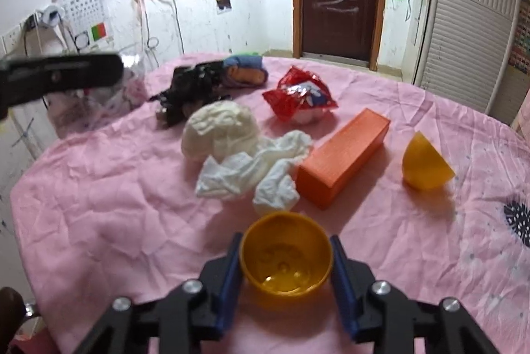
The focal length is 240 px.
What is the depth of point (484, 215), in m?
0.14
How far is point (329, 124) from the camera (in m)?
0.21
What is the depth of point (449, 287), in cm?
10.5
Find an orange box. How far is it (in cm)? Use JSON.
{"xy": [341, 157], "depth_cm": 14.3}
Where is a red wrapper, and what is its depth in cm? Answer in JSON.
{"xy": [301, 94], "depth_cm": 18.7}
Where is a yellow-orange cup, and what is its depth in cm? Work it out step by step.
Location: (286, 263)
Edges: (240, 254), (332, 254)
Span in pixels = 332 - 240 = 92 px
Physical span ≈ 4.1 cm
Depth = focal length × physical span / span in pixels = 240 × 4.1 / 92 = 10.7 cm
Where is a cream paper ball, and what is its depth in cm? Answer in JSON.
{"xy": [219, 131], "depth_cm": 14.7}
